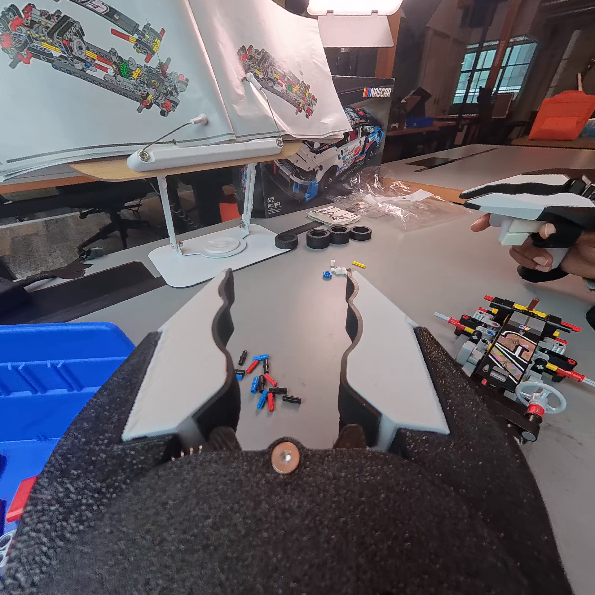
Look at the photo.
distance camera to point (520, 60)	411.7 centimeters.
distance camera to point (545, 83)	406.7 centimeters.
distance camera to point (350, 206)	59.9 centimeters.
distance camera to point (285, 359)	25.1 centimeters.
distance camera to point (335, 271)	38.2 centimeters.
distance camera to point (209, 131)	31.7 centimeters.
